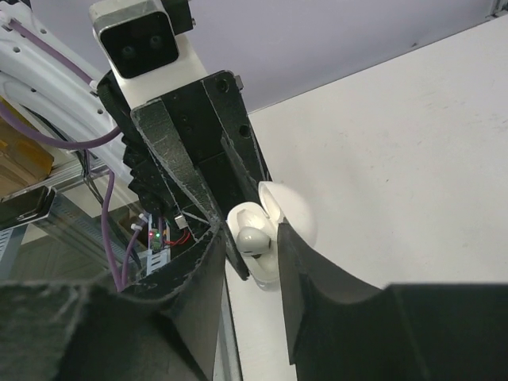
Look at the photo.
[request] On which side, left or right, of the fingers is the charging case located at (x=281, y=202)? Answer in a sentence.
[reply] With the gripper as reference, the charging case sits to the right.
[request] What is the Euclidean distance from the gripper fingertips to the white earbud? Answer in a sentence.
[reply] From the end effector fingertips to the white earbud it is 6 mm.
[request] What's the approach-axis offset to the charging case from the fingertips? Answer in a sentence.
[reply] The gripper's remaining advance to be level with the charging case is 12 mm.
